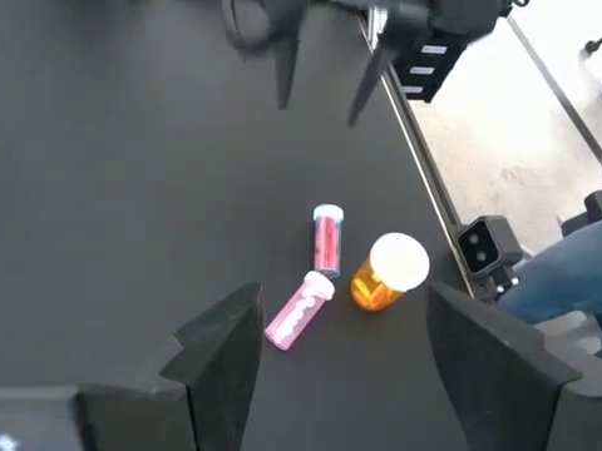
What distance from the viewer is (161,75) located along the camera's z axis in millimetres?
430

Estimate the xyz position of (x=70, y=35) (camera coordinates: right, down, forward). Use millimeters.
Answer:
(-242, -200, 430)

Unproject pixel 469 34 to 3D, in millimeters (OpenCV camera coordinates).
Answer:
(111, -126, 264)

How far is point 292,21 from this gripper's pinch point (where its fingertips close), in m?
0.216

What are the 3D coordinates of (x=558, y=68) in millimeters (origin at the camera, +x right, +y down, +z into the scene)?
(1369, -836, 2115)

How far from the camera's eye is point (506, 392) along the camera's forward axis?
0.228 feet

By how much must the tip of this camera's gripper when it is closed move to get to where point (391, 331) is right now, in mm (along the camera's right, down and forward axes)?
(65, 70, 235)

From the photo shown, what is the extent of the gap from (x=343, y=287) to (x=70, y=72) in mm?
341

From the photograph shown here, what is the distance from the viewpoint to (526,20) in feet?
7.502

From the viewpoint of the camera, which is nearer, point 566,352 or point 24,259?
point 566,352

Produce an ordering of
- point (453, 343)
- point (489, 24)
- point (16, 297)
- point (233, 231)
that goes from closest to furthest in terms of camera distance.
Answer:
point (453, 343) → point (489, 24) → point (16, 297) → point (233, 231)

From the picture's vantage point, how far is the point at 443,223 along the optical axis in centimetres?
41.7

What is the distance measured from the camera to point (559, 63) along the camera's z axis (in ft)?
7.043

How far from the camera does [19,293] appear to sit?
11.66 inches

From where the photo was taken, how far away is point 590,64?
2211 millimetres

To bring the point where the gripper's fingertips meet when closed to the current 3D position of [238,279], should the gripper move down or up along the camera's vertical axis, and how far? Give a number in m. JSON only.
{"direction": "down", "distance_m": 0.025}

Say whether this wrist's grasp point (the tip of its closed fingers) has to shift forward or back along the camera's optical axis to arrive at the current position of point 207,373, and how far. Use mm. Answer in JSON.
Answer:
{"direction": "back", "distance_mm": 45}

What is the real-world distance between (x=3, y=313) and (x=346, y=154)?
1.076 feet

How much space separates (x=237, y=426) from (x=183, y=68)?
0.434 metres

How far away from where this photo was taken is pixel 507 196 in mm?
1553

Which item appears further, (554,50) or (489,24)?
(554,50)

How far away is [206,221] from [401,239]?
0.168 m

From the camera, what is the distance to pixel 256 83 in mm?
456

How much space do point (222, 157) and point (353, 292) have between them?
179 millimetres

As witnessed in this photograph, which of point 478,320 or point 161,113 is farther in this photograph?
point 161,113

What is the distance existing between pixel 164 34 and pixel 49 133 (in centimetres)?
17.9

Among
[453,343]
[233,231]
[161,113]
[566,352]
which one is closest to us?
[566,352]
